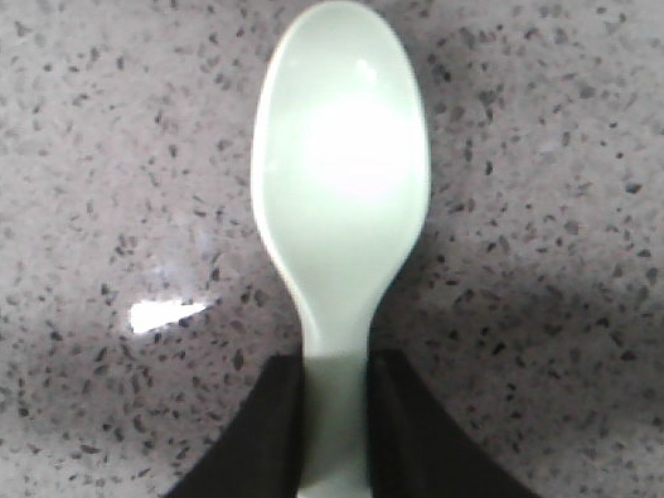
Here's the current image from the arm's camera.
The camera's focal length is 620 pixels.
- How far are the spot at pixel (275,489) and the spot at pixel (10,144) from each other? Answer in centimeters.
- Estimated: 9.6 centimeters.
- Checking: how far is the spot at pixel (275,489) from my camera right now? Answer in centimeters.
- Somewhere near 7.8 centimeters.
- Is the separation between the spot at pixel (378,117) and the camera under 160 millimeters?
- Yes.
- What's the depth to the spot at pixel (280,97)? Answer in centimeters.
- Estimated at 11.0 centimeters.
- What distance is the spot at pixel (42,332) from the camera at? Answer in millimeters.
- Roughly 137 millimeters from the viewpoint.
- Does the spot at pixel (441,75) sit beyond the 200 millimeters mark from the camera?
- No.
